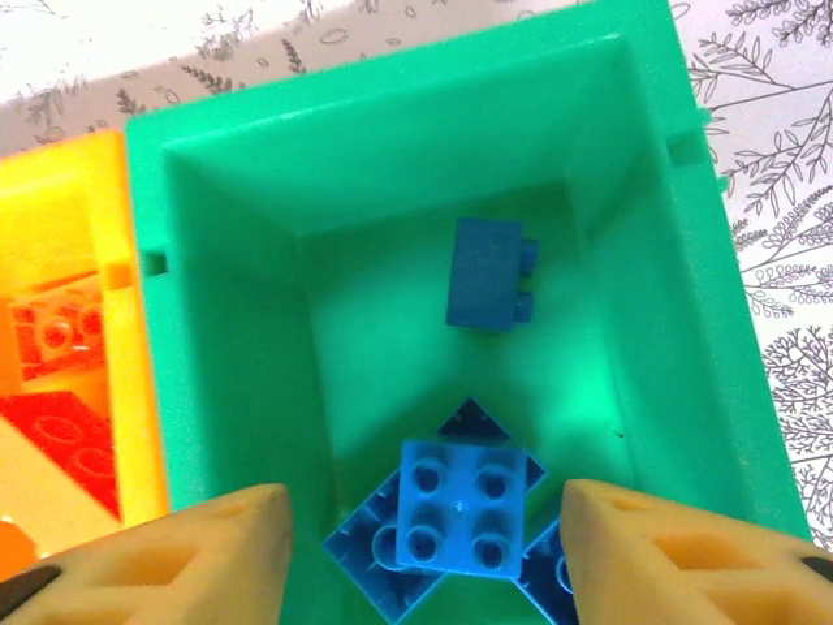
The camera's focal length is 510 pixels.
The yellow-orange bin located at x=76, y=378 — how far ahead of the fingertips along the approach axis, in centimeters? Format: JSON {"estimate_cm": 8.7}
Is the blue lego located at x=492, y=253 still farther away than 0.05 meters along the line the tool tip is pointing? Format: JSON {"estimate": true}
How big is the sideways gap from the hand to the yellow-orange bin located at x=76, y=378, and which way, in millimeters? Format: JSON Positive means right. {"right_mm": -126}
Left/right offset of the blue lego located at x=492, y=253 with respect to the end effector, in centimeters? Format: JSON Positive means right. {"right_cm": 2.0}
